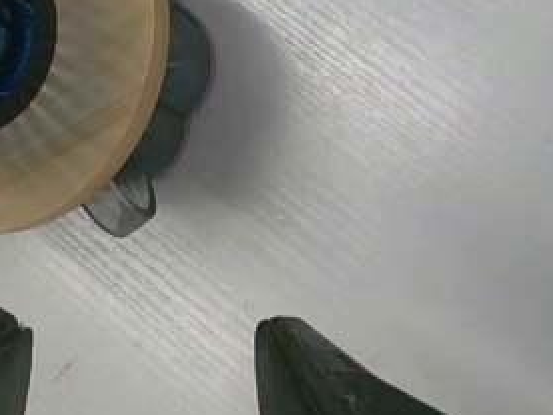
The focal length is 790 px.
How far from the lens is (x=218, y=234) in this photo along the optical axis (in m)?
0.305

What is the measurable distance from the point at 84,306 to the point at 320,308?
0.098 meters

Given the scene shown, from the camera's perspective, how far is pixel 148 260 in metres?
0.311

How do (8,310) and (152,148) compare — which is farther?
(8,310)

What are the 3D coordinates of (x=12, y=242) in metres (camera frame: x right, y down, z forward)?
(-0.113, 0.015, 0.325)

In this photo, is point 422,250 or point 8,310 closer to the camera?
point 422,250

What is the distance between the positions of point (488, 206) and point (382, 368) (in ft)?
0.223

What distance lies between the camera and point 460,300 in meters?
0.286

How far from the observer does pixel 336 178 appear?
29.5 centimetres

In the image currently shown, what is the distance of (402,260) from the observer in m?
0.290

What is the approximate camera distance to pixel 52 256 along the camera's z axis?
321mm

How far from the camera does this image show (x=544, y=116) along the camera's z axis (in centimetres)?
28.1

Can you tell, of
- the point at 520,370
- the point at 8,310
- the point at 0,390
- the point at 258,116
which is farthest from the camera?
the point at 8,310

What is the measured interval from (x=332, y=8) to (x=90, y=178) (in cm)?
12.4

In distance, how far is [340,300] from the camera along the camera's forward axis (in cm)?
29.5

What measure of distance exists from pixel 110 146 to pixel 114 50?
0.027 metres

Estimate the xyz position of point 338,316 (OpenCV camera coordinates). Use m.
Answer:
(0.022, 0.040, 0.295)

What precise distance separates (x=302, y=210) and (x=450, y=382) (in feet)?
0.263

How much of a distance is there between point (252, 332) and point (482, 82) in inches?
4.79

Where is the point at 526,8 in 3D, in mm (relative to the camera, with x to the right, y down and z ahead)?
(83, -67, 282)

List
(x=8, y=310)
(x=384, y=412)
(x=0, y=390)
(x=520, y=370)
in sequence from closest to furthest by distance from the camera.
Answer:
(x=384, y=412)
(x=0, y=390)
(x=520, y=370)
(x=8, y=310)

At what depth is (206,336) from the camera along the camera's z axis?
306mm

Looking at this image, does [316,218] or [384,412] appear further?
[316,218]
